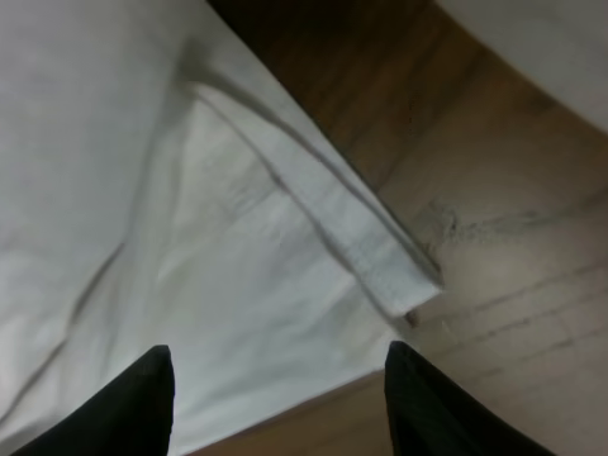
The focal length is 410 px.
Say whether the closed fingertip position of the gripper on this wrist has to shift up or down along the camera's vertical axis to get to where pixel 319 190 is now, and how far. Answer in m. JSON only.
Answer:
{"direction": "up", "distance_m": 0.048}

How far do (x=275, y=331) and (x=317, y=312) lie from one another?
23 mm

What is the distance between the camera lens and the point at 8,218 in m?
0.183

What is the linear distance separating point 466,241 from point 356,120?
6.0 centimetres

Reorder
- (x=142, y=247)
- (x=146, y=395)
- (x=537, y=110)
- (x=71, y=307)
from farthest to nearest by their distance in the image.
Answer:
(x=71, y=307) → (x=142, y=247) → (x=537, y=110) → (x=146, y=395)

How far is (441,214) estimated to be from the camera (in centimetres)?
15.0

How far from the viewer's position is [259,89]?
140 mm

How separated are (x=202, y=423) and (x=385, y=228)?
15.6 centimetres

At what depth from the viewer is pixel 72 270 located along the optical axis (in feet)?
0.627

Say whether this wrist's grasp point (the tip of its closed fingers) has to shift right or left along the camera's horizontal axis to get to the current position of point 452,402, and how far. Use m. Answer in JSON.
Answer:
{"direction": "right", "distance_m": 0.031}

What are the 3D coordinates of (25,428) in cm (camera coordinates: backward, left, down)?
(-26.1, 18.6, 13.5)

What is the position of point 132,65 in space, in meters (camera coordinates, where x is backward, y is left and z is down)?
(-0.142, 0.062, -0.058)

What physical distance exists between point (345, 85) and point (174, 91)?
61 millimetres

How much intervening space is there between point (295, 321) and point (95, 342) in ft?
0.370

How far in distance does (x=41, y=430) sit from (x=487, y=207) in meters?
0.298

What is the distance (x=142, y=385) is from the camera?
72 mm

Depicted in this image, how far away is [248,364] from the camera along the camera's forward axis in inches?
7.80

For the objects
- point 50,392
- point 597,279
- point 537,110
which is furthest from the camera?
point 50,392

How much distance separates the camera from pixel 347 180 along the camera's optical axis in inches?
5.89

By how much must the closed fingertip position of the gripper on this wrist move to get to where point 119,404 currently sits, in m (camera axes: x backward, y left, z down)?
(0.031, 0.023, -0.006)

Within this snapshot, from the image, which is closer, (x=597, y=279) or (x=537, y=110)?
(x=537, y=110)

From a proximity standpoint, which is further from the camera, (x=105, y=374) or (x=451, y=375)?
(x=105, y=374)

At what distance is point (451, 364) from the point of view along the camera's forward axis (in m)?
0.179

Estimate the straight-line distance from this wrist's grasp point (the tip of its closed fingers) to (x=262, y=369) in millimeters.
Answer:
110

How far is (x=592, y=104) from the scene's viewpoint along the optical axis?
0.402 feet

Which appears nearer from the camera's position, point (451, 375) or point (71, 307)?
point (451, 375)

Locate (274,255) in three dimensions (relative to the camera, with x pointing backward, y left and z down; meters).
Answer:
(-0.168, 0.012, 0.011)
